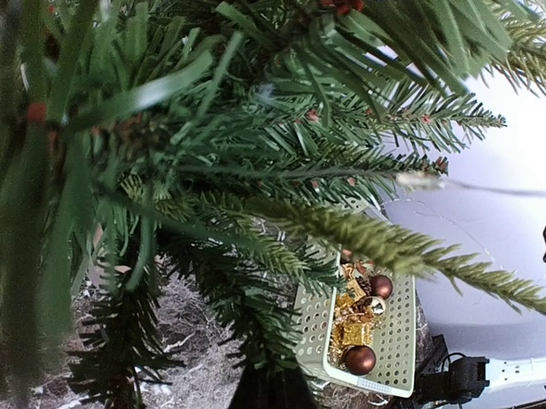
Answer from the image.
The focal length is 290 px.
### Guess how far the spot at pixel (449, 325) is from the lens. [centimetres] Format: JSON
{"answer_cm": 62.1}

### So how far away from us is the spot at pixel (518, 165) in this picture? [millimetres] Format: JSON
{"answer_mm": 498}

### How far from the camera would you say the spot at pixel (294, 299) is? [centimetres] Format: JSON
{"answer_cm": 39.1}

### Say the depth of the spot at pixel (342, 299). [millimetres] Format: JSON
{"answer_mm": 417}

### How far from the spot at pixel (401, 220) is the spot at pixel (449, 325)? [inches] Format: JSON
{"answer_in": 12.6}

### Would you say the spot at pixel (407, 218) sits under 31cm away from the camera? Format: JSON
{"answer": false}

